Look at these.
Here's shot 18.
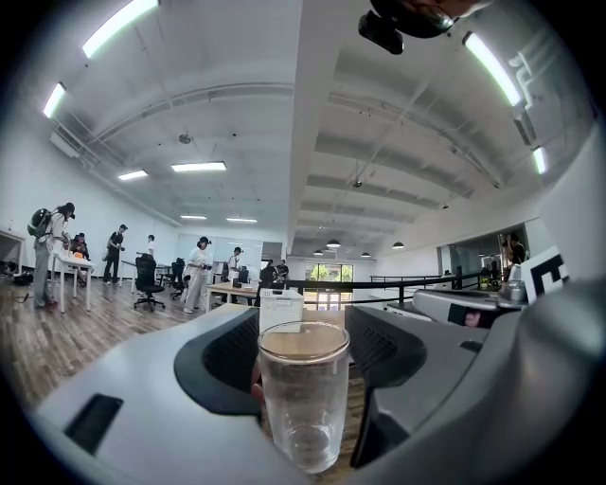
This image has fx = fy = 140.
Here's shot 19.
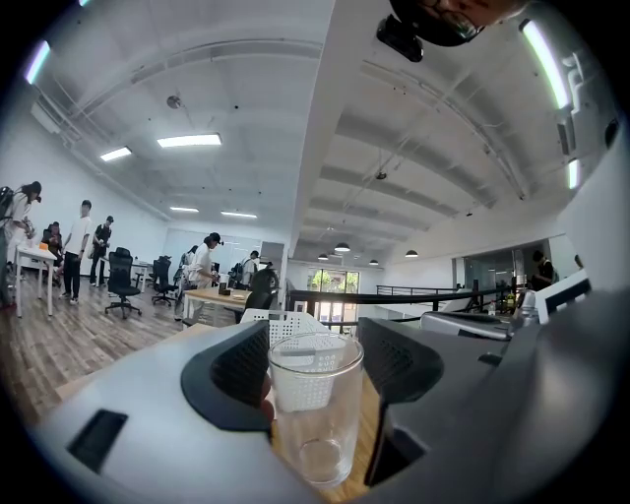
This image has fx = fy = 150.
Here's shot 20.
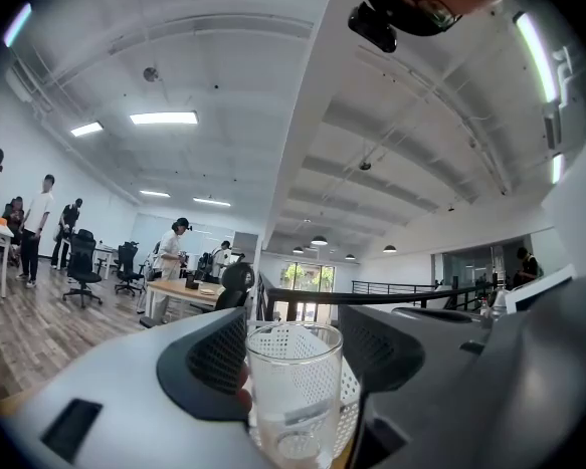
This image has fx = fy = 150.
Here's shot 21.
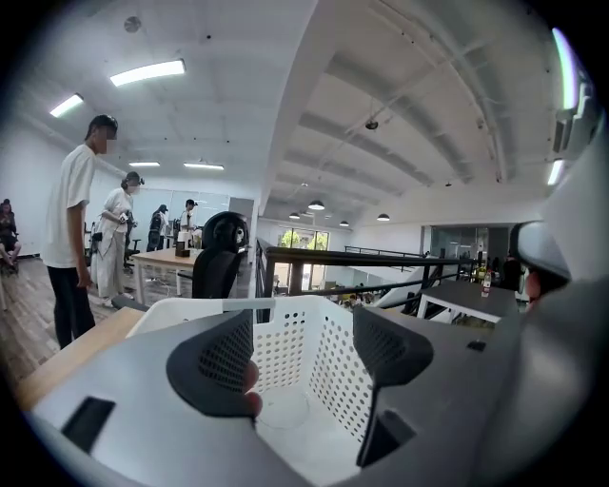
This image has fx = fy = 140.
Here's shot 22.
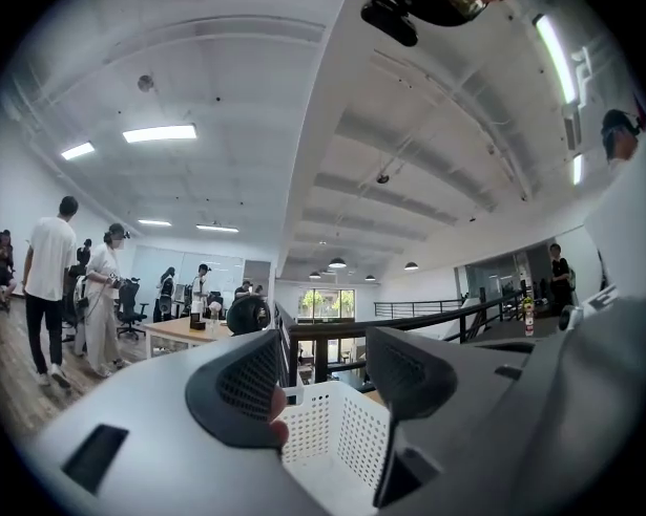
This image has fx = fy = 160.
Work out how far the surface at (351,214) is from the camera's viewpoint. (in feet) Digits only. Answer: 17.2
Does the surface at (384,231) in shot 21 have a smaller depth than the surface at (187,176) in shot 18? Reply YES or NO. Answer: NO
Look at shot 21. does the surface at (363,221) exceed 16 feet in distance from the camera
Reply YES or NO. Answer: YES
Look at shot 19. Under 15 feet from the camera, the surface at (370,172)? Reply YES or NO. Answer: YES
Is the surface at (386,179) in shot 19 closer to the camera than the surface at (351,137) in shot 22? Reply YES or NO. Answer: NO
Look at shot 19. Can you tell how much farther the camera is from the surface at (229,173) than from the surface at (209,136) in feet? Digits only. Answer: 7.5
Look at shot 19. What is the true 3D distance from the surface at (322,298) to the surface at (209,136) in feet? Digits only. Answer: 8.7
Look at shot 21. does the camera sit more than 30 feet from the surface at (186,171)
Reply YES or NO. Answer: NO
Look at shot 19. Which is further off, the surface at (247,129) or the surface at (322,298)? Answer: surface at (247,129)
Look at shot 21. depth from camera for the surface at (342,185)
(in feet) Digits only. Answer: 20.9
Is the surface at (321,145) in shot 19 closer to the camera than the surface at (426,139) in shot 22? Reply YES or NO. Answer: YES
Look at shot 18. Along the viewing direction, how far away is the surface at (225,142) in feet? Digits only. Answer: 9.0
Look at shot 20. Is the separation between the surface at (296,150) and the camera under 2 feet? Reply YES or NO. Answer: NO
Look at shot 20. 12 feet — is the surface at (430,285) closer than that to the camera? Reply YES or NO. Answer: NO
